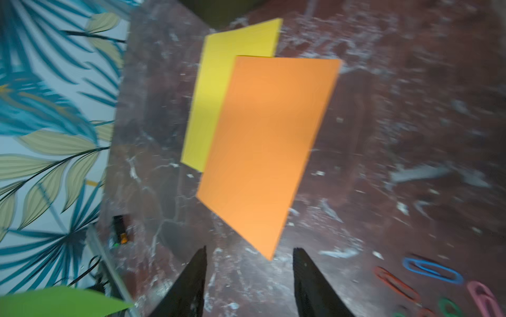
Prompt: From the camera, which is not to the left of the other, the red paperclip seen at (387, 278) or the yellow document?
Response: the red paperclip

Prompt: If someone at the camera is told to take the leftmost of the two, which do they pick, the yellow document or the green paperclip seen at (443, 302)?
Response: the yellow document

Prompt: If you stood where the camera is, facing the same way, which way, left or right, would you turn your head to look straight at the green paperclip seen at (443, 302)?
Response: right

Prompt: In OpenGL-style texture coordinates with v = 0 at the bottom of the image, which has the greater v, the yellow document or the red paperclip seen at (387, 278)?
Response: the yellow document

Prompt: Measuring the gap starting at the blue paperclip seen at (420, 264) and ending at the gripper, which direction would the ruler point, from the camera's view, left or right?
Response: left

